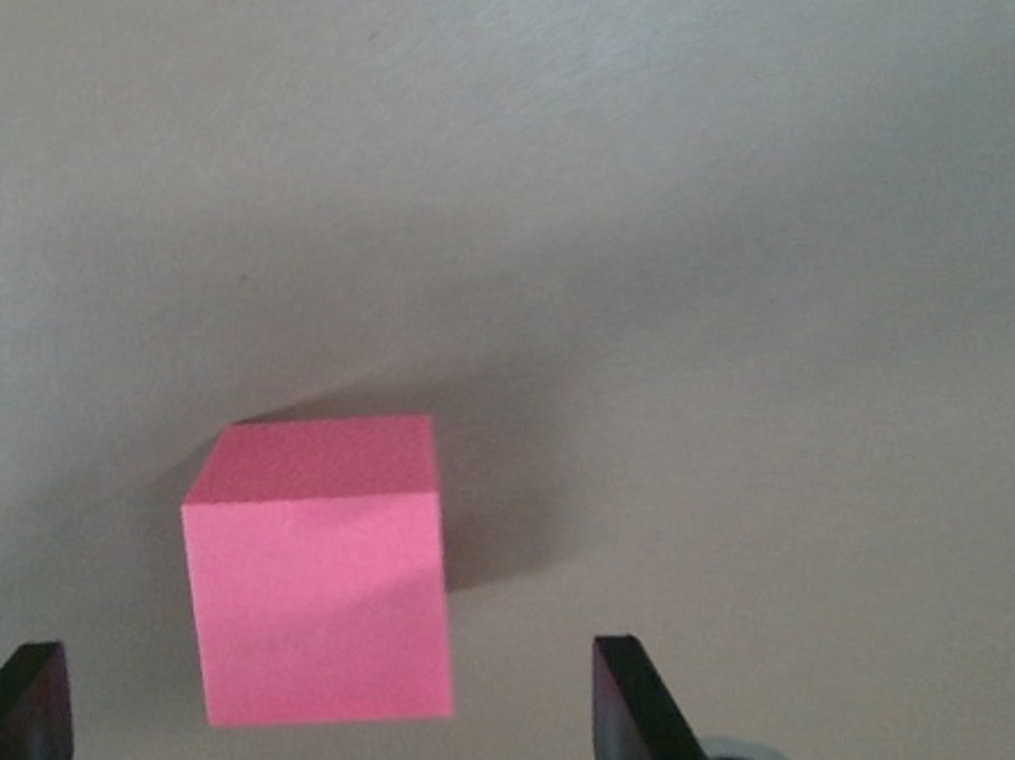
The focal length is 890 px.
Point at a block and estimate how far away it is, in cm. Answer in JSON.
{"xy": [311, 519], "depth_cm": 20.8}
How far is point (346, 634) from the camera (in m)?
0.213
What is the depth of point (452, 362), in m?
0.260
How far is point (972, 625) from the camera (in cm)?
27.7
